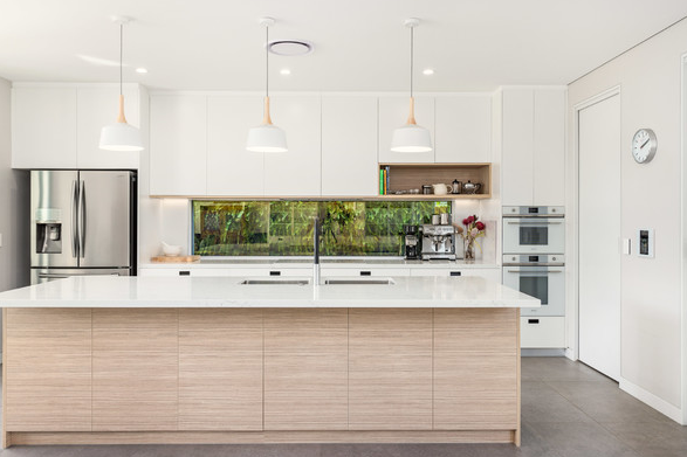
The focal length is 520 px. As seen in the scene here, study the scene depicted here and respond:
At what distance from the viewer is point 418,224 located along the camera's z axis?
218 inches

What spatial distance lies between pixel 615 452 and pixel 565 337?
2.08m

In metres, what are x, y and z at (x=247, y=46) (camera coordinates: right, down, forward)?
(-0.70, -1.33, 3.72)

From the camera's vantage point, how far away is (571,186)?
480cm

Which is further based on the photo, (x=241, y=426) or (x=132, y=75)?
(x=132, y=75)

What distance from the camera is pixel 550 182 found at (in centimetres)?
483

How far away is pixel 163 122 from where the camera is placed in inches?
198

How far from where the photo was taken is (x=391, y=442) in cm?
290

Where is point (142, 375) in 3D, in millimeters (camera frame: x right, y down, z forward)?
(-1105, 809, 2818)

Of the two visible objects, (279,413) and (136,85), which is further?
(136,85)

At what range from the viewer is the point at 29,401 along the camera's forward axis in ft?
9.19

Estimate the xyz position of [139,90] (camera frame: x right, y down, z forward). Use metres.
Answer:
(-1.90, -1.29, 4.75)

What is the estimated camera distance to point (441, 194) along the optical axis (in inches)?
205

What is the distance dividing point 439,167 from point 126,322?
366cm

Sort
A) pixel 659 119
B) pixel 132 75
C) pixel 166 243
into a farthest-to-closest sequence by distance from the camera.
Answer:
pixel 166 243
pixel 132 75
pixel 659 119

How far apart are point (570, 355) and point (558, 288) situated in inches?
25.0

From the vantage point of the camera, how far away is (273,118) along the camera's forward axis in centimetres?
503

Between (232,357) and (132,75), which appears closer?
(232,357)

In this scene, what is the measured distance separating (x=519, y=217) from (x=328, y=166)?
188 centimetres

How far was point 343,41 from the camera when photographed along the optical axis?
3636 millimetres

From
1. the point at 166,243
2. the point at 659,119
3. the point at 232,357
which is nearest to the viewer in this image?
the point at 232,357

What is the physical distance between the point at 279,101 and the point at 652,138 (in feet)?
10.5

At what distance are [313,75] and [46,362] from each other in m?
2.99
